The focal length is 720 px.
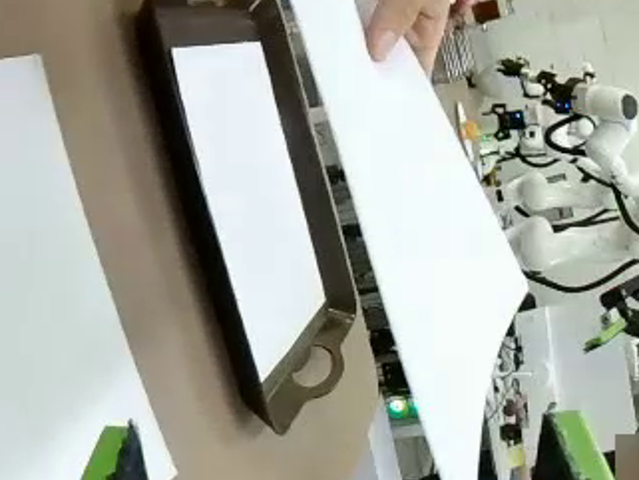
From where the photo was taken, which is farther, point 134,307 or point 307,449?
point 307,449

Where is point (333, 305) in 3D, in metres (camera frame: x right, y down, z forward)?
(0.016, 0.074, 0.810)

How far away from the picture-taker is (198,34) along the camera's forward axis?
0.617m

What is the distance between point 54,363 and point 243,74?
392mm

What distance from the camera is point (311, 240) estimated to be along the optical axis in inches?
31.35

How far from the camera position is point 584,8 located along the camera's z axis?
4601mm

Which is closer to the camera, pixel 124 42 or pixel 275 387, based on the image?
pixel 124 42

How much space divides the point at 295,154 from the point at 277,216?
0.304 ft

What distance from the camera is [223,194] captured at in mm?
615

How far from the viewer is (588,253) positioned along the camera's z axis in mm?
2252

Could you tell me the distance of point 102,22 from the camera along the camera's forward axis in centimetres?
48.6

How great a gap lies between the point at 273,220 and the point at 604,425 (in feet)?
5.889

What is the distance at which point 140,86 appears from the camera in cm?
52.3

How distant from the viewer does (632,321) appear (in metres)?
0.593

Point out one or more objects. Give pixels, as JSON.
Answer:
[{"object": "held sheet", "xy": [369, 116]}]

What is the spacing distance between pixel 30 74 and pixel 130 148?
107 mm

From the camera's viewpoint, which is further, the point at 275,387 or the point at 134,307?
the point at 275,387

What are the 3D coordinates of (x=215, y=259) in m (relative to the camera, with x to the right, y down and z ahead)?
(-0.080, 0.016, 0.551)
